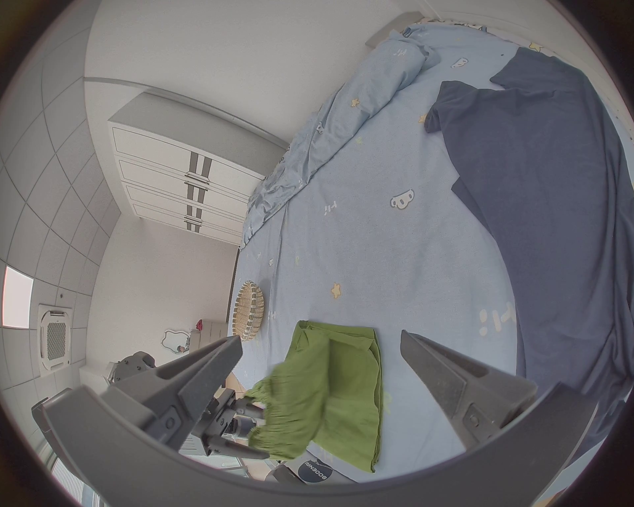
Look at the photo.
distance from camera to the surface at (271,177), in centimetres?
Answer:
113.7
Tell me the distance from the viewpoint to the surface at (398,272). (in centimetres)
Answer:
27.5
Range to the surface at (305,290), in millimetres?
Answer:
487
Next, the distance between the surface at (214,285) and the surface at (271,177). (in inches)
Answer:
109.4
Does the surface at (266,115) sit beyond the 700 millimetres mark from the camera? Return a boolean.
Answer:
True
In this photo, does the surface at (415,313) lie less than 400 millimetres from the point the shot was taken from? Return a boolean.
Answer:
True
